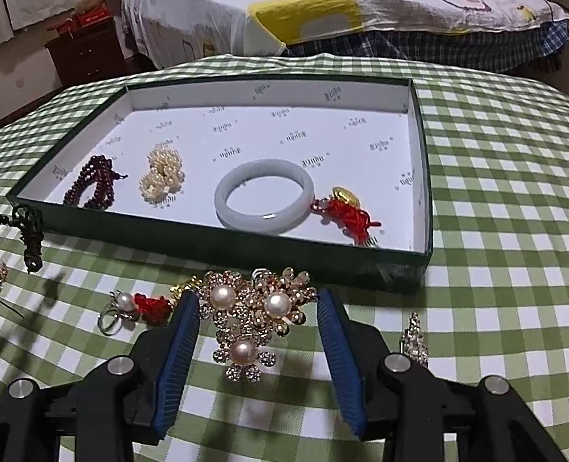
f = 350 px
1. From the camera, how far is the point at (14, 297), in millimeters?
199
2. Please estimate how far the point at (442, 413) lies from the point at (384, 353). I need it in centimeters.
2.5
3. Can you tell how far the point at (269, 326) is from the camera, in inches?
4.8
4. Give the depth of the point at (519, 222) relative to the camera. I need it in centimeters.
20.4
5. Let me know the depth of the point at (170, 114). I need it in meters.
0.359
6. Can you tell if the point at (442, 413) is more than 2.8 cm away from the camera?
yes
